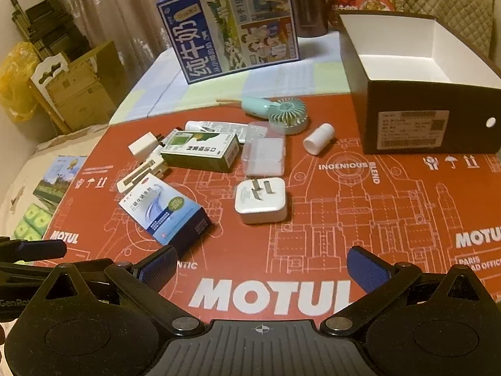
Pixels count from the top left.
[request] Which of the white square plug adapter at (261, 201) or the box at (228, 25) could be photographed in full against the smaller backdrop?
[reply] the white square plug adapter
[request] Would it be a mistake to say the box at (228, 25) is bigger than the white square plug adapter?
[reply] no
